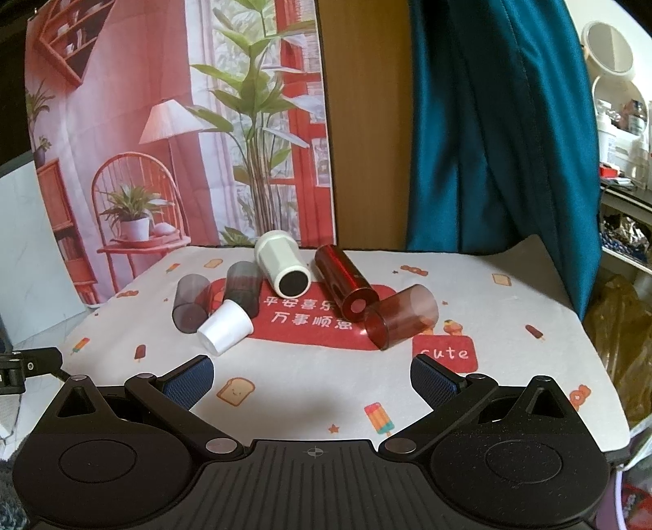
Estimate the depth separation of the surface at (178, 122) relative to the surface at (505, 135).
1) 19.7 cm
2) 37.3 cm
2
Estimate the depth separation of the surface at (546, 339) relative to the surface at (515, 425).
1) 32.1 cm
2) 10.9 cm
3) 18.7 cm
1
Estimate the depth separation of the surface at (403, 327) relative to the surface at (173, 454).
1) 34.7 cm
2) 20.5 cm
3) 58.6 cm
1
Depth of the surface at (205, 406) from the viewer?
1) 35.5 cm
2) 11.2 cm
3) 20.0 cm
1
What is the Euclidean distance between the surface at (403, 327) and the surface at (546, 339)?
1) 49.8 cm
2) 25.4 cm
2
